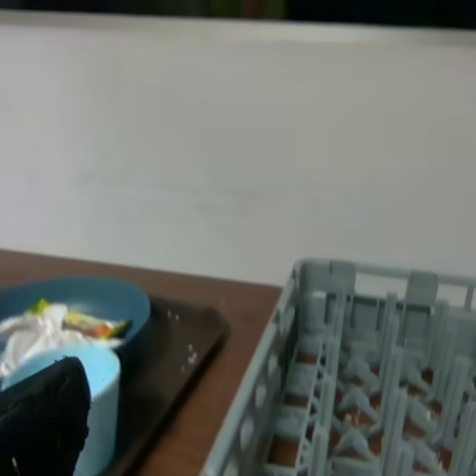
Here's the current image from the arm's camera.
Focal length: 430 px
gripper has to go right for the white tissue? Write 1 for yes and 0 for no.

0

What's the depth of the white tissue in this frame in millimetres? Just the number.

429

